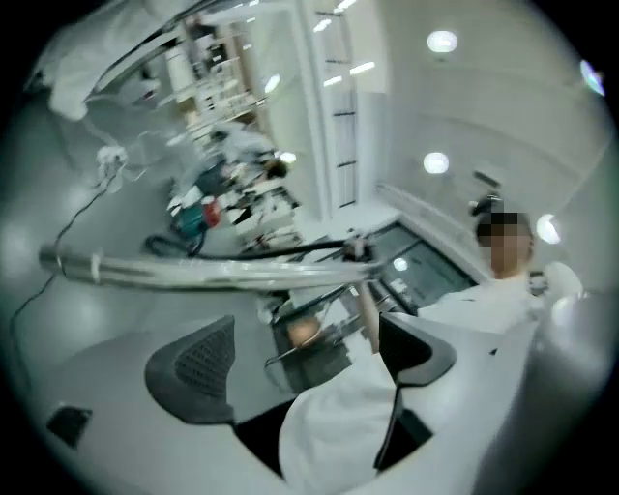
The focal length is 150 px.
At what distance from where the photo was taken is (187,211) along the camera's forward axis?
47.78 inches

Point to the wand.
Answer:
(192,273)

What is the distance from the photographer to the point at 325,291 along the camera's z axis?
3384 millimetres
